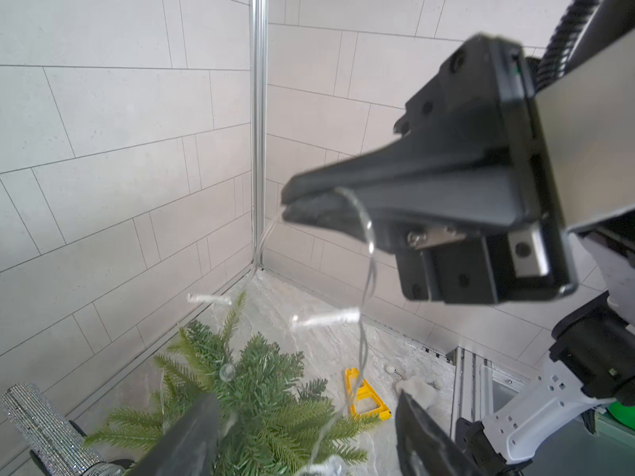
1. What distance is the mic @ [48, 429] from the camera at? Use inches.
Looks like 12.0 inches.
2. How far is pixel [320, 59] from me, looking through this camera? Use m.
Its depth is about 0.657 meters.
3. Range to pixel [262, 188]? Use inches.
Approximately 34.6 inches.
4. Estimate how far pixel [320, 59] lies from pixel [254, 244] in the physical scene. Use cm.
It's about 59.1 centimeters.
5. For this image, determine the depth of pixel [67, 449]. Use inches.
The camera is 11.4 inches from pixel [67, 449].
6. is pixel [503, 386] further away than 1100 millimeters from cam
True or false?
False
